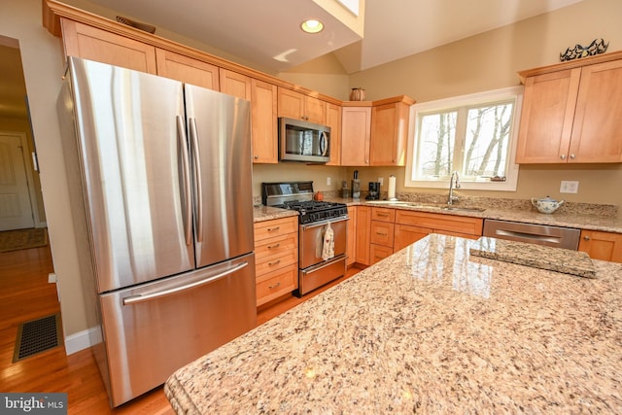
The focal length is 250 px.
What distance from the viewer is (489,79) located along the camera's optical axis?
2.65 meters

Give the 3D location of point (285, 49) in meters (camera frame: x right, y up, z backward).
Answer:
(-0.25, 1.52, -2.39)

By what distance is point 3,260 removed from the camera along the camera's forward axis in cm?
349

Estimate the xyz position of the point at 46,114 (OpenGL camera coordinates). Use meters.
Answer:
(-1.73, 0.61, -1.62)

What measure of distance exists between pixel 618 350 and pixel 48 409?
2.39 meters

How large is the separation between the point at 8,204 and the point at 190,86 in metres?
6.71

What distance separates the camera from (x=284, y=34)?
6.97ft

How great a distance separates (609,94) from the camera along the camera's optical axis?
192 cm

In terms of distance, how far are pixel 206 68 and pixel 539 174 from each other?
3.23 meters

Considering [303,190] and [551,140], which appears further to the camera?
[303,190]

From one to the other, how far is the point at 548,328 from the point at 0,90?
252 inches

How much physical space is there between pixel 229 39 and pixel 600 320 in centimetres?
282

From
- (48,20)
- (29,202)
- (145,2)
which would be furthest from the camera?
(29,202)

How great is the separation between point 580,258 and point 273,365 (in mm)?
1274

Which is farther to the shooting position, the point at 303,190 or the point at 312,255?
the point at 303,190

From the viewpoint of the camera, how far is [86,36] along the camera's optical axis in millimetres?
1477

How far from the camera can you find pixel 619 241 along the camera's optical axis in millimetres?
1756

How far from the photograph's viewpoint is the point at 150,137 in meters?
1.30

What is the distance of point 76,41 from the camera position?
4.75 ft

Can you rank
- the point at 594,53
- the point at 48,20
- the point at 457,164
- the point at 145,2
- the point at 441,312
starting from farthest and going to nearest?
the point at 457,164
the point at 594,53
the point at 145,2
the point at 48,20
the point at 441,312

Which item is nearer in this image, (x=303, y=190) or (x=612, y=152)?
(x=612, y=152)

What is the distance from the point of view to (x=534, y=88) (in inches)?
87.0

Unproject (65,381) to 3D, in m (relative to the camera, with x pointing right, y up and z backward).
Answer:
(-1.54, -1.09, -1.56)
